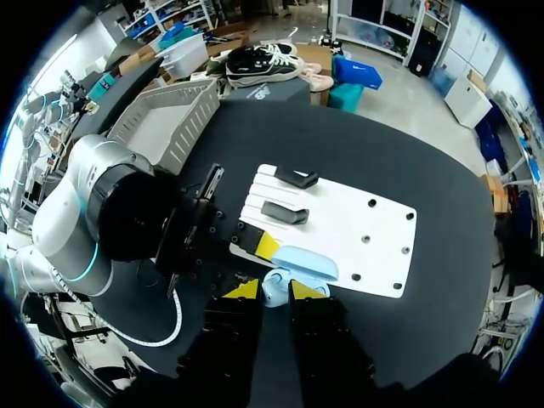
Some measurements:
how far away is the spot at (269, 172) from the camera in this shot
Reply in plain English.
The spot at (269, 172) lies at roughly 30.0 cm from the camera.
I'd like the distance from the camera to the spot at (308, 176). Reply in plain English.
The distance between the lens and the spot at (308, 176) is 26.2 cm.
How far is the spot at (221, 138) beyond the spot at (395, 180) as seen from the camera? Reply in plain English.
The difference in camera distance, the spot at (221, 138) minus the spot at (395, 180), is 6.6 cm.
